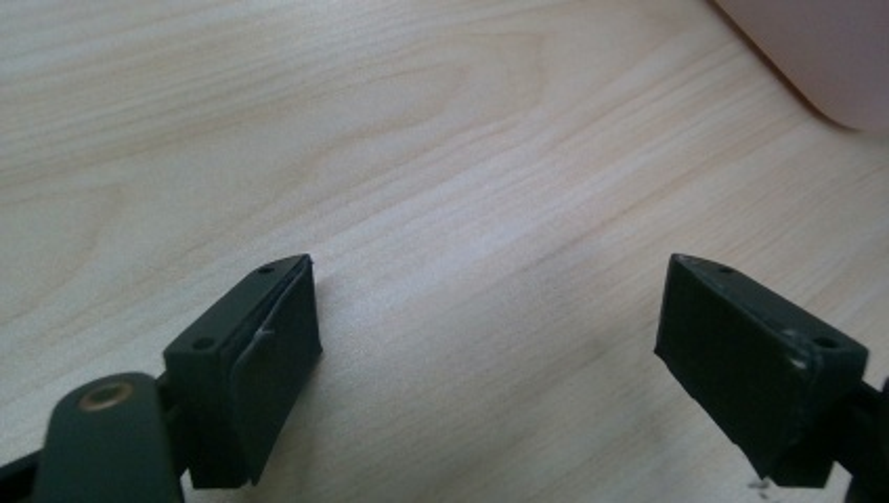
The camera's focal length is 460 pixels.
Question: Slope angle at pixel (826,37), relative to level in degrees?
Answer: 68 degrees

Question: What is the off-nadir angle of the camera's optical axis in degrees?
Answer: 21 degrees

